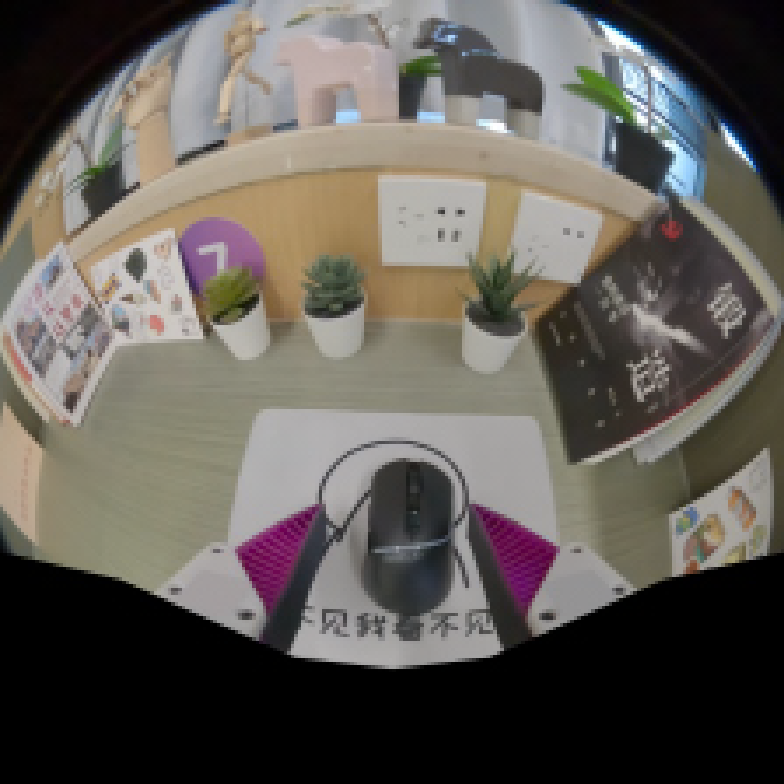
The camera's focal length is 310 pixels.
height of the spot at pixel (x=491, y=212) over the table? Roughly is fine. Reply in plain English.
The spot at pixel (x=491, y=212) is 135 millimeters above the table.
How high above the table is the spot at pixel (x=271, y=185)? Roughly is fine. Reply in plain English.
The spot at pixel (x=271, y=185) is 162 millimeters above the table.
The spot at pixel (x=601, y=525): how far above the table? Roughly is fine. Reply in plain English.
Measured up from the table, the spot at pixel (x=601, y=525) is at 0 millimeters.
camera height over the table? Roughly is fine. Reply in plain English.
The camera is 225 millimeters above the table.
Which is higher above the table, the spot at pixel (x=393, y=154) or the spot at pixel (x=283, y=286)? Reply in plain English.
The one that's higher is the spot at pixel (x=393, y=154).
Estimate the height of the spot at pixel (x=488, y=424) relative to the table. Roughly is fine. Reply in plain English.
Relative to the table, the height of the spot at pixel (x=488, y=424) is 0 millimeters.
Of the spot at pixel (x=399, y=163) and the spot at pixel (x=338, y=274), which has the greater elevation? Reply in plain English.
The one that's higher is the spot at pixel (x=399, y=163).
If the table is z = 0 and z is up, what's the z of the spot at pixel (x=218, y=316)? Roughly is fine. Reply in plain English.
Relative to the table, the height of the spot at pixel (x=218, y=316) is 59 millimeters.
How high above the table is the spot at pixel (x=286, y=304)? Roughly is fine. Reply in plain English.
The spot at pixel (x=286, y=304) is 26 millimeters above the table.
